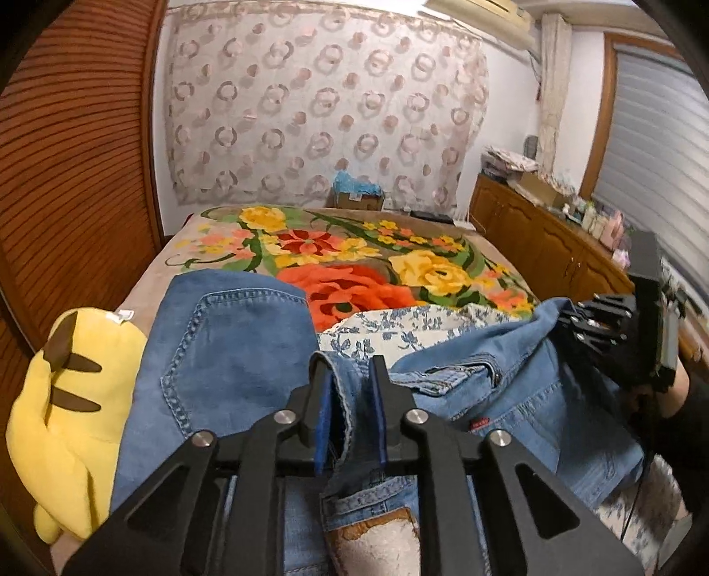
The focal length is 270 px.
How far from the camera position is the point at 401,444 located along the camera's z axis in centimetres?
6.8

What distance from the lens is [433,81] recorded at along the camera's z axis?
1388 millimetres

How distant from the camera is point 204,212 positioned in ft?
3.362

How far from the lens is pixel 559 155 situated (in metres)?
1.422

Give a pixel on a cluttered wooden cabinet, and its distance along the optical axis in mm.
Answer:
(554, 253), 1263 mm

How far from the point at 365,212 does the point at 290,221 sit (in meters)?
0.393

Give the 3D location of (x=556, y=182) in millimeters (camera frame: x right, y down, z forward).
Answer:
(1426, -780, 1393)

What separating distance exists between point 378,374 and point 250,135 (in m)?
1.854

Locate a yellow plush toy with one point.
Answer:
(67,399)

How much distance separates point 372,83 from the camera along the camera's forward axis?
1.386 metres

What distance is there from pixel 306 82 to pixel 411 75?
2.295 feet

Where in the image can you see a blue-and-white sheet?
[399,328]

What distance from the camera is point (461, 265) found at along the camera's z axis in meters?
1.033

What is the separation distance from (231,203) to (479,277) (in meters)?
1.647

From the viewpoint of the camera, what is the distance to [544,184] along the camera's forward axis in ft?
4.372

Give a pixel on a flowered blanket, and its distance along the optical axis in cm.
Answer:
[355,266], 89.9 cm

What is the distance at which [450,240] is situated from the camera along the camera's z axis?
4.010 feet

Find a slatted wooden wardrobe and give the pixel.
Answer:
(67, 155)

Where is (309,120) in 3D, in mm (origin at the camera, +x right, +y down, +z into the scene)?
(-283, -1121, 1487)

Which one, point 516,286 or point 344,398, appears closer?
point 344,398

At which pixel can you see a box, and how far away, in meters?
(359, 195), 1.673 meters

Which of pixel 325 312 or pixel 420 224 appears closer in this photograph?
pixel 325 312
